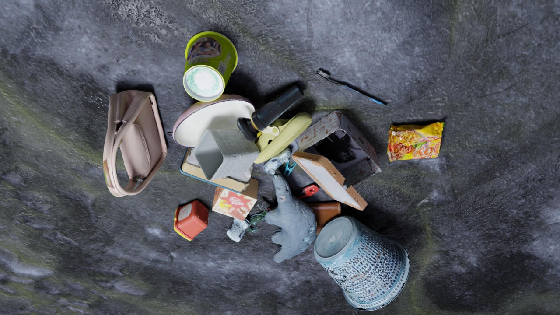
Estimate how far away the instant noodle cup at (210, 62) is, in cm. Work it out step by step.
Endpoints: (210, 31), (210, 101)
True span ≈ 14.2 cm
Span in pixels = 101 − 31 = 70 px
Focal length ≈ 400 px
Distance from the camera = focal length × true span ÷ span in pixels = 400 × 14.2 ÷ 70 = 81.1 cm
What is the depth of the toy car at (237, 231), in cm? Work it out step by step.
Endpoints: (246, 218), (233, 240)
True span ≈ 7.5 cm
Span in pixels = √((246 − 233)² + (240 − 218)²) = 26 px
Distance from the camera = focal length × true span ÷ span in pixels = 400 × 7.5 ÷ 26 = 115.4 cm
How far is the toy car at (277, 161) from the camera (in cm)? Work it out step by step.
Endpoints: (265, 171), (290, 150)
True span ≈ 8.5 cm
Span in pixels = √((290 − 265)² + (171 − 150)²) = 33 px
Distance from the camera = focal length × true span ÷ span in pixels = 400 × 8.5 ÷ 33 = 103.0 cm
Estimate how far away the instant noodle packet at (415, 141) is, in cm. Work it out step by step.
Endpoints: (388, 143), (441, 139)
True span ≈ 13.0 cm
Span in pixels = √((441 − 388)² + (143 − 139)²) = 53 px
Distance from the camera = focal length × true span ÷ span in pixels = 400 × 13.0 ÷ 53 = 98.1 cm
